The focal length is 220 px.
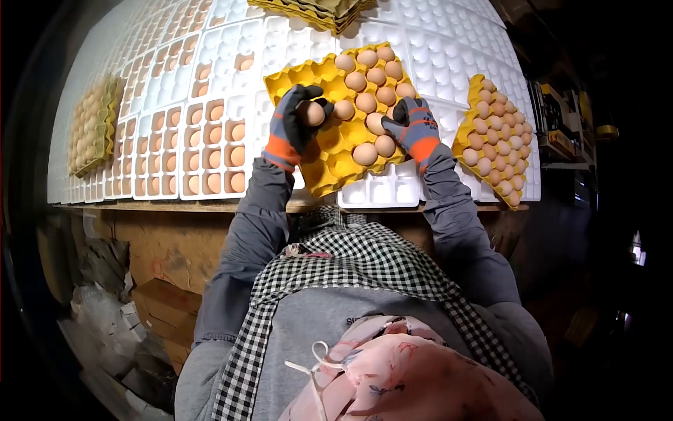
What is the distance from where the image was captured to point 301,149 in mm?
329

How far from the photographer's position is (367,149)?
0.395 meters

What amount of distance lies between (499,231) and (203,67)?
2064mm

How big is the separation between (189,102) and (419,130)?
514 mm

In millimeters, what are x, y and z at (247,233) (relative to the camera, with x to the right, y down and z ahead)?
(-110, 42, 281)

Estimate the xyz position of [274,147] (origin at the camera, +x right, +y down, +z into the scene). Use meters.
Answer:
(-0.075, -0.078, 0.291)

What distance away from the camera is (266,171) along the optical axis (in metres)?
0.289

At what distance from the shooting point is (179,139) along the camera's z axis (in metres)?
0.412

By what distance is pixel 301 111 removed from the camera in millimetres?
312

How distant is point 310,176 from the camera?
42.5 cm

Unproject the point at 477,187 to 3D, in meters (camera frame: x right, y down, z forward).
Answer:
(0.392, -0.042, 0.458)

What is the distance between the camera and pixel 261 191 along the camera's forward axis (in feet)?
0.958

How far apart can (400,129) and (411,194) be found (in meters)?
0.199

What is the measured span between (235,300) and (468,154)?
0.519 m

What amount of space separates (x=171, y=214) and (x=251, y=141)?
1.222 metres

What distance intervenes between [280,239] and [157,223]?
4.791 ft

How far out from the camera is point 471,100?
426mm

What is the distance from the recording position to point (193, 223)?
1.229 meters
